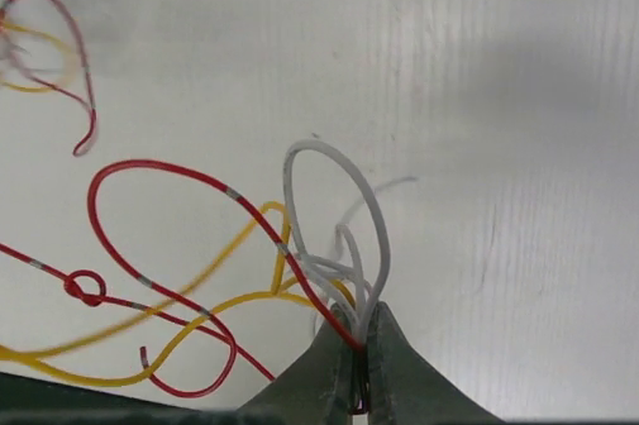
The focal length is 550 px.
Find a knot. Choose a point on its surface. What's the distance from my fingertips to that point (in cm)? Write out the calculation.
Where the fingertips would meet: pixel (360, 314), depth ≈ 14.9 cm
Knot: pixel (71, 287), depth ≈ 33.8 cm
Forward = object depth - fingertip depth = 33.8 - 14.9 = 18.9 cm
Right of the fingertips ≈ -18.2 cm
Down from the fingertips ≈ 0.6 cm
Straight-line distance = sqrt(forward^2 + right^2 + down^2) = sqrt(18.9^2 + (-18.2)^2 + 0.6^2) = 26.2 cm
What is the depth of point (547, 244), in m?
0.248
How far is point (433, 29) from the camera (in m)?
0.225
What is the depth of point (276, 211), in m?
0.278
